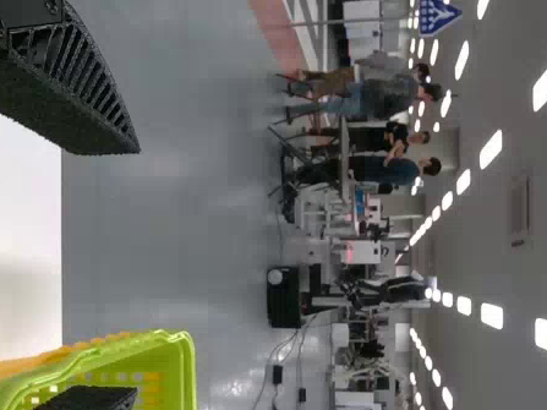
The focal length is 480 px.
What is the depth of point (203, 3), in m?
3.174
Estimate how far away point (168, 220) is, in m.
2.601
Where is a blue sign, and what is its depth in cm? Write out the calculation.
Location: (437, 16)
Endpoints: (420, 16), (460, 16)
Span in the image = 460 − 420 = 40 px
True span ≈ 45.2 cm
Distance from the camera = focal length × true span / span in the image = 480 × 45.2 / 40 = 542.4 cm
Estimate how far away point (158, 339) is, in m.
0.421
